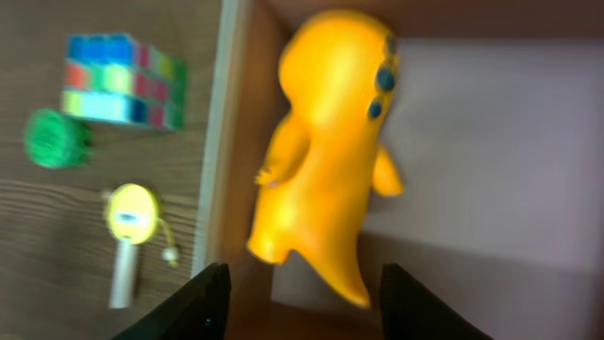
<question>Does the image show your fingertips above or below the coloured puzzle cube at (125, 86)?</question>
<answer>Below.</answer>
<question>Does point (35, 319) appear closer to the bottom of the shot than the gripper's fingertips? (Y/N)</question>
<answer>Y.</answer>
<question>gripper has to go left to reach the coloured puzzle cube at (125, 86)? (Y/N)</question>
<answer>Y</answer>
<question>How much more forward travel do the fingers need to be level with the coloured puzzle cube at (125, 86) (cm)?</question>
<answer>About 13.3 cm.</answer>
